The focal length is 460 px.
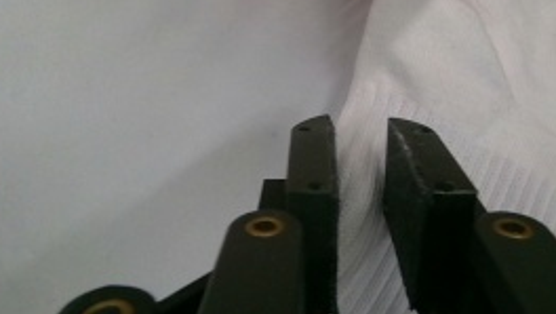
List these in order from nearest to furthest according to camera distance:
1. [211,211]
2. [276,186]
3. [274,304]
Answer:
[274,304]
[276,186]
[211,211]

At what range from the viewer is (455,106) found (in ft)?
0.347

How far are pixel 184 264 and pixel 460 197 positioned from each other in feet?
0.194

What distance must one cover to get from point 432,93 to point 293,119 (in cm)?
3.4

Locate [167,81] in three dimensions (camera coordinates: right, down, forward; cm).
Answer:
(-2.7, -1.9, 11.4)

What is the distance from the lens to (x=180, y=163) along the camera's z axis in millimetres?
107

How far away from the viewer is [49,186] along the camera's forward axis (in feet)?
0.333

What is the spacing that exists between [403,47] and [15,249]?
0.308ft

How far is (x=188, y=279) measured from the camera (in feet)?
0.322

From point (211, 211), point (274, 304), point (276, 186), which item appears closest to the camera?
point (274, 304)

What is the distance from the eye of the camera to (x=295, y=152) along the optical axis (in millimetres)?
84

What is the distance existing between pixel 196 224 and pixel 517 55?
9.6cm

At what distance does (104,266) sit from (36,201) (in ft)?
0.067

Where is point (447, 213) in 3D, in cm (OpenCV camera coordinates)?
(2.7, 0.9, 7.0)

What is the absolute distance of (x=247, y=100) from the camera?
0.377ft

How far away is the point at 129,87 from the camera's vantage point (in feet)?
0.367

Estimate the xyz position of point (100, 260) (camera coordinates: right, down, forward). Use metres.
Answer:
(-0.037, 0.021, 0.097)

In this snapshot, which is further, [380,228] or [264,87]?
[264,87]

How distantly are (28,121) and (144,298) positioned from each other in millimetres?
64

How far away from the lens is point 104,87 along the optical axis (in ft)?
0.365

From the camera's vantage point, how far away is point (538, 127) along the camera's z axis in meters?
0.110

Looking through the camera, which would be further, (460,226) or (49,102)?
(49,102)

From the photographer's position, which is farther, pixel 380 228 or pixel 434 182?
pixel 380 228
